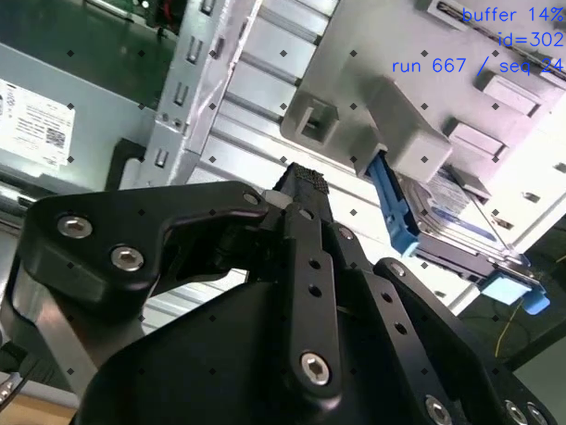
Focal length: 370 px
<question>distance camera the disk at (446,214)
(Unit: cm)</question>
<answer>27.1</answer>
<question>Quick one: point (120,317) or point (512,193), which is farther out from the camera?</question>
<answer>point (512,193)</answer>
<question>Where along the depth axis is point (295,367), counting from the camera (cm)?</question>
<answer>6.4</answer>
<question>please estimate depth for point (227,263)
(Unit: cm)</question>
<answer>11.2</answer>
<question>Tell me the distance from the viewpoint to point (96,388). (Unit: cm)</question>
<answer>5.6</answer>
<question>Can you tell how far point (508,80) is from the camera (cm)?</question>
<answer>31.8</answer>
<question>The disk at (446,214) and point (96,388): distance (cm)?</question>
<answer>26.3</answer>
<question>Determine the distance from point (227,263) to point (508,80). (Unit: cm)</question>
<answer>32.4</answer>
